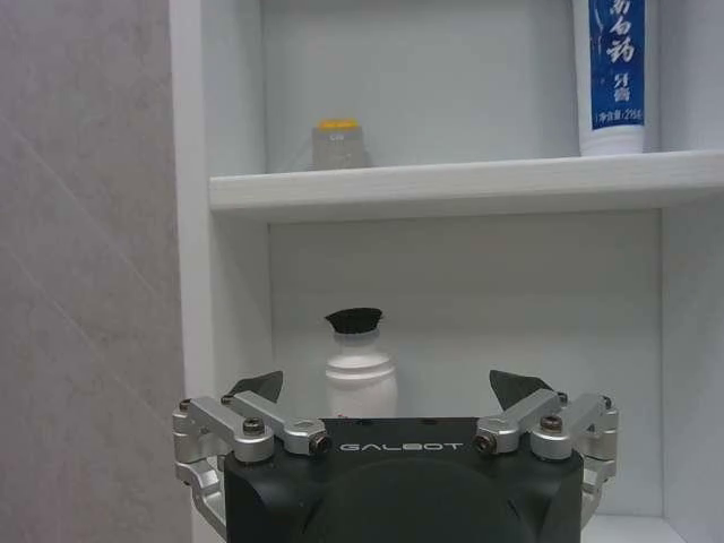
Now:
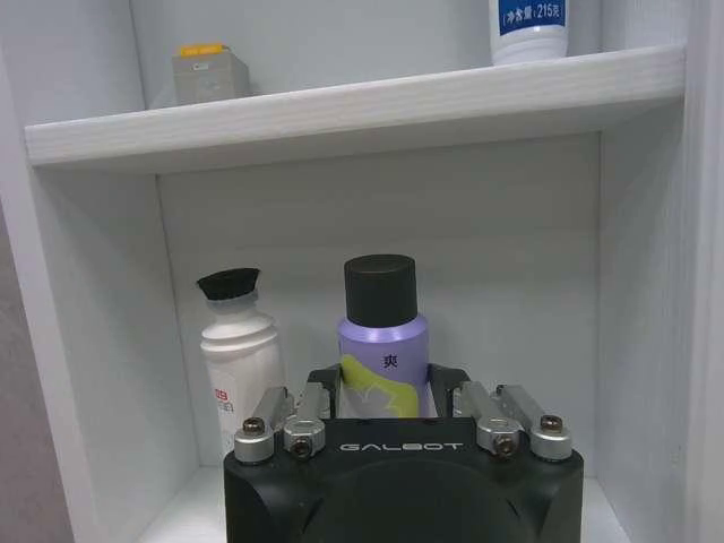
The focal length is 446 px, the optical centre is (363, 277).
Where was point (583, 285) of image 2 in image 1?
[645, 337]
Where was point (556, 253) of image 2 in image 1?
[622, 309]
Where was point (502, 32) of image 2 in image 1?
[594, 128]
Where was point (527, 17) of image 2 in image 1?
[617, 118]
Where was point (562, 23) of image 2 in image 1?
[643, 124]
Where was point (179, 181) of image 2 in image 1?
[289, 230]
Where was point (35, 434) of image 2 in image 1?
[106, 464]
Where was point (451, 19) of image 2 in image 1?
[539, 114]
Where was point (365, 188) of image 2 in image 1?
[458, 245]
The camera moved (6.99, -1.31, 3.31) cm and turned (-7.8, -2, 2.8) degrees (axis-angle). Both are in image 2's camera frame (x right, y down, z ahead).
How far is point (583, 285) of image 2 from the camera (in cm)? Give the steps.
In image 1: (645, 337)
Lens distortion: small
With the camera's turn undone = (645, 337) rotated by (7.8, 2, -2.8) degrees = (666, 262)
Parallax in x = 666 − 583 = 83 px
Pixels from centre = 666 − 363 = 303 px
Depth = (focal length × move right − pixels from centre × move ahead) ÷ parallax = (446 × 6.99 − 303 × 3.31) ÷ 83 = (3117.54 − 1002.93) ÷ 83 = 2114.61 ÷ 83 = 25.5 cm
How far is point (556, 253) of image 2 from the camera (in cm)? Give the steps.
In image 1: (622, 309)
Lens distortion: small
With the camera's turn undone = (622, 309) rotated by (7.8, 2, -2.8) degrees = (643, 235)
Parallax in x = 643 − 556 = 87 px
Pixels from centre = 643 − 363 = 280 px
Depth = (focal length × move right − pixels from centre × move ahead) ÷ parallax = (446 × 6.99 − 280 × 3.31) ÷ 87 = (3117.54 − 926.8) ÷ 87 = 2190.74 ÷ 87 = 25.2 cm
